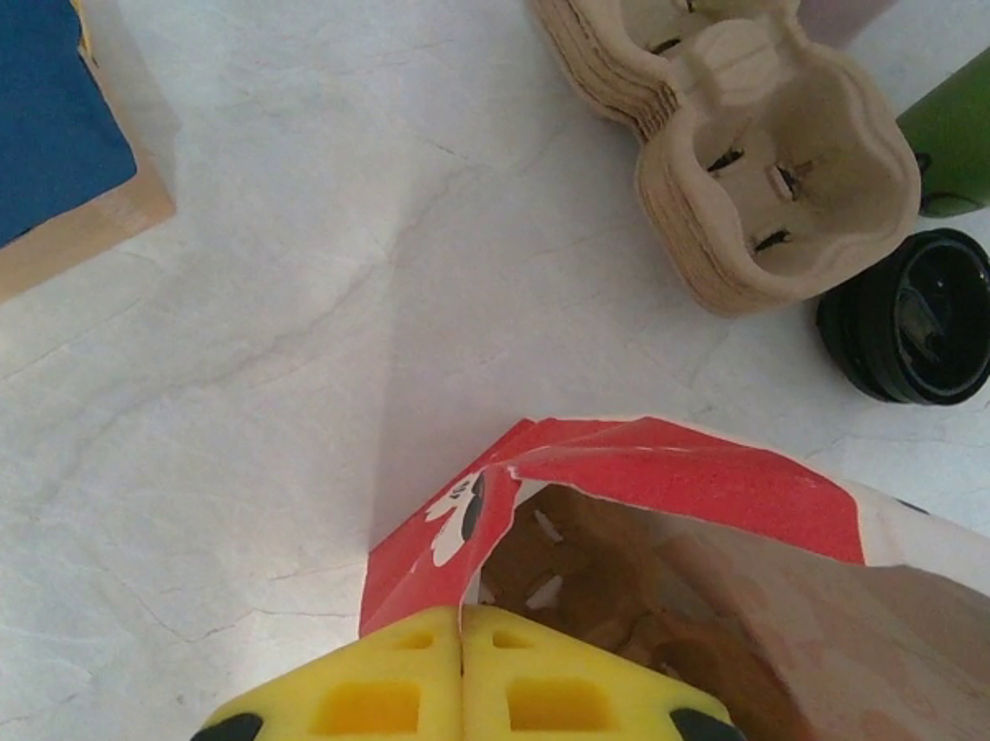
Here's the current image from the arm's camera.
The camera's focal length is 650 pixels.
If the image were rotated 90 degrees counterclockwise, would the loose lid @ column 928, row 315 be above or below the brown carrier @ column 598, row 601?
above
If this photo were flipped upside down, would the loose lid @ column 928, row 315 appear below the brown carrier @ column 598, row 601?
yes
To stop the brown carrier @ column 598, row 601 from being pushed sideways into the loose lid @ column 928, row 315, which side of the brown carrier @ column 598, row 601 should a stopper go on, left or right, as the camera sees it?
right
If detections are sorted by top-left-origin y in descending order, which comes first, the loose lid @ column 928, row 315 or the brown carrier @ column 598, row 601?
the brown carrier
